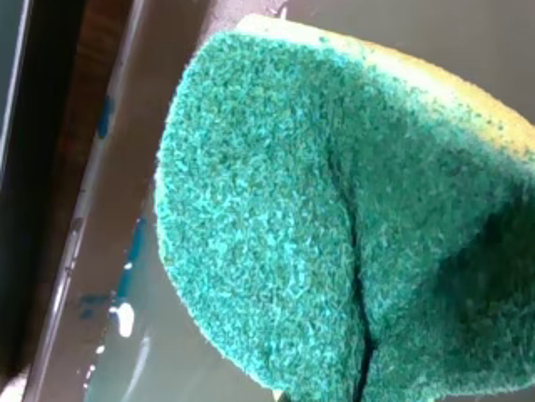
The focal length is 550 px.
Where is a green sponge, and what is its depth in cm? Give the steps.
Pixel: (408, 265)
Edges: (237, 31), (511, 389)
Span in the image = √((511 − 237)² + (389 − 31)²) = 451 px
Real span ≈ 6.6 cm
Distance = focal length × real span / span in the image = 550 × 6.6 / 451 = 8.0 cm
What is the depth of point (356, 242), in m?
0.081
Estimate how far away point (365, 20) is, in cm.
13.4
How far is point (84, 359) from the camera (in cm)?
15.6
